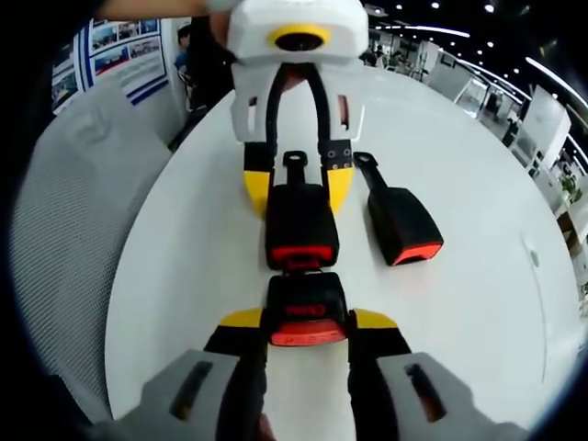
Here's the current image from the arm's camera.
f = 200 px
estimated depth of the spot at pixel (159, 243)	6.0 inches
camera-nearest of the spot at pixel (300, 353) and the spot at pixel (261, 326)	the spot at pixel (261, 326)
the spot at pixel (208, 253) observed depth	6.0 inches
the spot at pixel (267, 112) distance from lens	4.7 inches
the spot at pixel (247, 294) depth from viewpoint	5.2 inches
